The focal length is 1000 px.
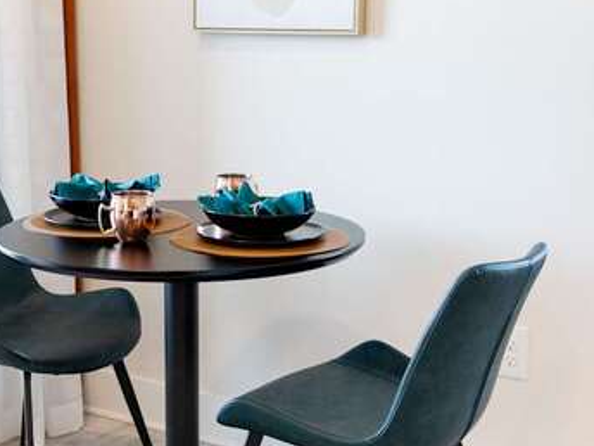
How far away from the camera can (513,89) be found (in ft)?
7.59

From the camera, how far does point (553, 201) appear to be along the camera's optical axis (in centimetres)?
231

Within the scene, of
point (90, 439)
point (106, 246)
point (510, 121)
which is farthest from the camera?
point (90, 439)

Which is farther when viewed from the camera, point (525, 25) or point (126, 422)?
point (126, 422)

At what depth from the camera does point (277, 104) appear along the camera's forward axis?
2.62 meters

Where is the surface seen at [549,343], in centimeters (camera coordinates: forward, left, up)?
(238, -58, -28)

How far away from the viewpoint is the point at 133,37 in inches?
111

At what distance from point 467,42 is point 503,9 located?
0.36 feet

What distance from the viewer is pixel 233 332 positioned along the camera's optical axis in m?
2.79

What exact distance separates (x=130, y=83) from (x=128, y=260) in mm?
1112

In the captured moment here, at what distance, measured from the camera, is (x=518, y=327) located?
94.3 inches

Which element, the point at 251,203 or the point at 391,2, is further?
the point at 391,2

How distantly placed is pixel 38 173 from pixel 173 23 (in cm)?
57

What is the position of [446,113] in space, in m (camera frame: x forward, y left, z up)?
(2.40, -0.35, 0.26)

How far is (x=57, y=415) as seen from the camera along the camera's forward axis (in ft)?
9.45

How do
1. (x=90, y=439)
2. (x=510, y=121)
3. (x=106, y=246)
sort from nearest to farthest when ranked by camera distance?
(x=106, y=246)
(x=510, y=121)
(x=90, y=439)

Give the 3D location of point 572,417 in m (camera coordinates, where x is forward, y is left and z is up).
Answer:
(2.38, -0.63, -0.45)

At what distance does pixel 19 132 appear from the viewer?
267 centimetres

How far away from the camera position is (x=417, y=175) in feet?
8.07

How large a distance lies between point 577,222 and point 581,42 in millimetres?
400

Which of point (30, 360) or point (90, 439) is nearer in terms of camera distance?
point (30, 360)

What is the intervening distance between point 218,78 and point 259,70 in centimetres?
14

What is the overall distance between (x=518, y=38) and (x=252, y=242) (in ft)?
2.68
